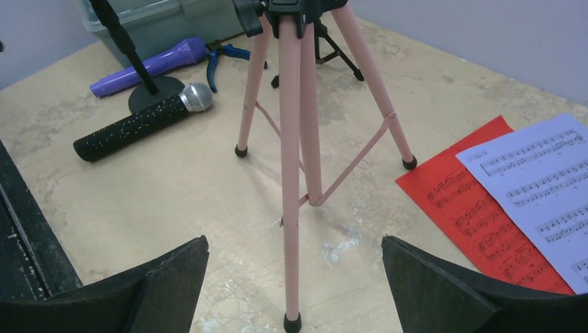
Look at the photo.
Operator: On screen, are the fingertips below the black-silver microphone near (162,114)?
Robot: yes
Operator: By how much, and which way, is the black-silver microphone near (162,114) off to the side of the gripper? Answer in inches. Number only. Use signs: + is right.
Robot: -9
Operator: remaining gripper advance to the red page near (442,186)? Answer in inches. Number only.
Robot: 8
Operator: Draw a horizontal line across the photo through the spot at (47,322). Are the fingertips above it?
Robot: yes
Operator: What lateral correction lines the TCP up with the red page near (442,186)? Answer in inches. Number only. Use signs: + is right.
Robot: 8
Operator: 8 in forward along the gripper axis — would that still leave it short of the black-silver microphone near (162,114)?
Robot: yes
